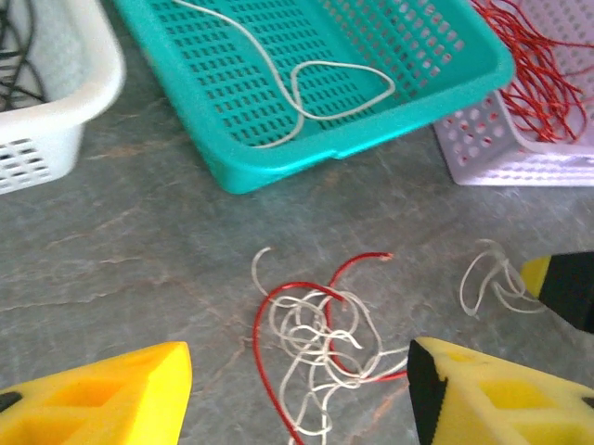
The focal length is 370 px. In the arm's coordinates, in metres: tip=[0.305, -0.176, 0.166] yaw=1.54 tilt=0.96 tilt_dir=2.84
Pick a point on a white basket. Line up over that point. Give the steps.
White basket: pixel (77, 59)
Where the gripper would land: (214, 384)
Offset right in the picture ~ -0.095 m
Offset up in the picture ~ 0.148 m
Picture right, in the arm's axes = (cos(yaw), sin(yaw)) = (cos(1.54), sin(1.54)) = (0.031, 1.000)
Picture up, in the arm's axes = (-sin(yaw), cos(yaw)) = (-1.000, 0.031)
Move = offset right * picture right + offset up * picture up = -0.095 * (0.031, 1.000) + 0.148 * (-1.000, 0.031) = (-0.151, -0.090) m
Goal = tip + move = (0.305, -0.176) + (-0.151, -0.090) = (0.154, -0.266) m
Length of the move = sqrt((-0.151)**2 + (-0.090)**2) = 0.176 m
Lined up to begin with (within 0.02 m)? 0.176 >= 0.02, so no
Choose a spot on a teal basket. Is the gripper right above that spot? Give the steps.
Teal basket: pixel (444, 59)
Where the gripper would land: (214, 384)
Offset right in the picture ~ 0.163 m
Offset up in the picture ~ 0.255 m
Picture right, in the arm's axes = (cos(yaw), sin(yaw)) = (cos(1.54), sin(1.54)) = (0.031, 1.000)
Picture up, in the arm's axes = (-sin(yaw), cos(yaw)) = (-1.000, 0.031)
Move = offset right * picture right + offset up * picture up = 0.163 * (0.031, 1.000) + 0.255 * (-1.000, 0.031) = (-0.250, 0.171) m
Goal = tip + move = (0.305, -0.176) + (-0.250, 0.171) = (0.055, -0.005) m
Length of the move = sqrt((-0.250)**2 + 0.171**2) = 0.303 m
Lined up (within 0.02 m)? 0.303 >= 0.02, so no
